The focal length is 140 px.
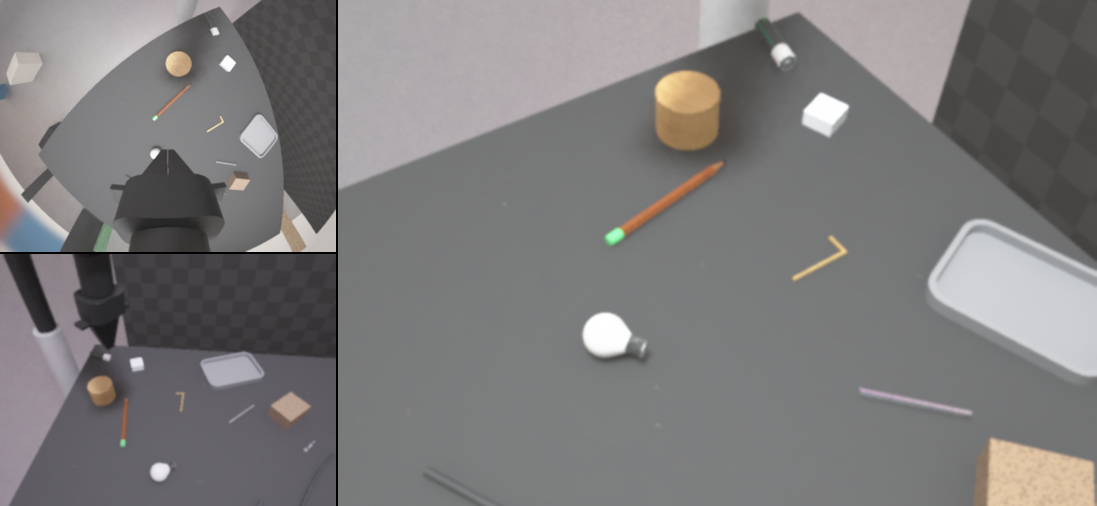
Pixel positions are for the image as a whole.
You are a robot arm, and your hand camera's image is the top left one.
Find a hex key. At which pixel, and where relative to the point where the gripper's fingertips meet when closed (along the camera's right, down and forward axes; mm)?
[216,125], offset (139, -33, 224)

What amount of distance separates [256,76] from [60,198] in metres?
2.984

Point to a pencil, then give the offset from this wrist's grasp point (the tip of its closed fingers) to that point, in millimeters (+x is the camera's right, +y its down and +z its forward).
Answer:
[171,102], offset (10, -90, 200)

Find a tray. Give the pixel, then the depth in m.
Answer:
(258,135), 0.379 m

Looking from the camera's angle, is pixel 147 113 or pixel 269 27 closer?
pixel 147 113

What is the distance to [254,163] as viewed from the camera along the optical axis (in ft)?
1.371

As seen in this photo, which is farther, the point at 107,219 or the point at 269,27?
the point at 107,219

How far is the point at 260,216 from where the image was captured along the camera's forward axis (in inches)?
21.53

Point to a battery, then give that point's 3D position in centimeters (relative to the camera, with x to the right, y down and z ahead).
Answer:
(211, 24), at (11.0, -25.6, 26.8)

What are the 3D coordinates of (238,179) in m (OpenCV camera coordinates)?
(0.239, 0.184, 0.399)

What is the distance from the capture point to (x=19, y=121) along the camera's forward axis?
124.3 centimetres

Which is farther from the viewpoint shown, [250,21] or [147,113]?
[250,21]

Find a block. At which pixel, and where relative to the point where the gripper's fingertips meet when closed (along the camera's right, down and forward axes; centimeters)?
(227,63), offset (15.1, -18.9, 15.4)

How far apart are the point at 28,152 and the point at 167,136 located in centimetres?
260.5

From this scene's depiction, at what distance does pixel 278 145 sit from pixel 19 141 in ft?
10.431

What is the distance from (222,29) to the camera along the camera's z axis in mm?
285

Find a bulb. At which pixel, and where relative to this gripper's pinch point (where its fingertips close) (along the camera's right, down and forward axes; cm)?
[154,152], offset (-3.7, 4.4, 22.8)

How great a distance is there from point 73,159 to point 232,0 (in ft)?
5.451

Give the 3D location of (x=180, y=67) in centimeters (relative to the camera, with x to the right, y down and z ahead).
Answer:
(2.7, -13.0, 28.4)

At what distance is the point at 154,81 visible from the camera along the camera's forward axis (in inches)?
13.34

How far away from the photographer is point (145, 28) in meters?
0.938

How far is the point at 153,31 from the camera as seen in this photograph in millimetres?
949

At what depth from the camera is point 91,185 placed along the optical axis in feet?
1.542
